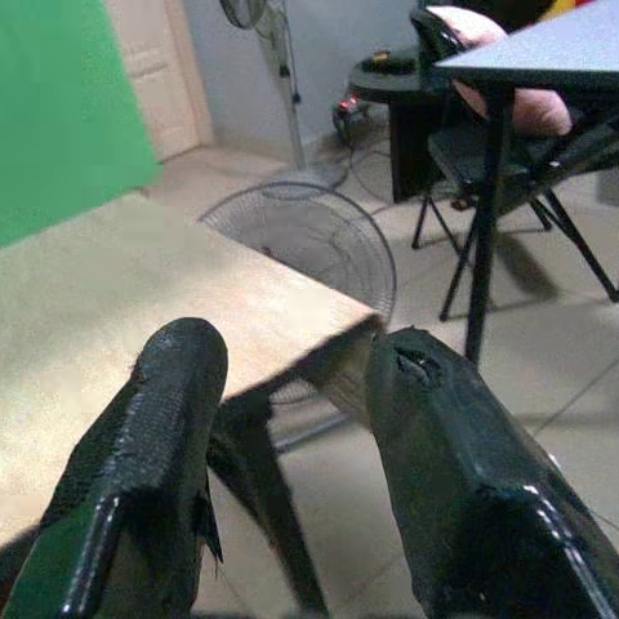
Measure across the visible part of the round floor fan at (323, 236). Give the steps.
Real size: about 32.6 cm
Edge pixels: (240, 192), (394, 274)
Size in pixels = sqrt((394 - 240)^2 + (274 - 192)^2) = 174 px
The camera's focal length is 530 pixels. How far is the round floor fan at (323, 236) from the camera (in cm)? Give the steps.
Distance = focal length * real size / size in pixels = 530 * 32.6 / 174 = 99.3 cm
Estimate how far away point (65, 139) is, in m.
0.49
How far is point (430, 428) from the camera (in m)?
0.07
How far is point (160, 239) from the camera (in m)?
0.43
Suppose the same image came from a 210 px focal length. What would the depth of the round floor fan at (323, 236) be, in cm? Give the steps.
Distance = focal length * real size / size in pixels = 210 * 32.6 / 174 = 39.3 cm
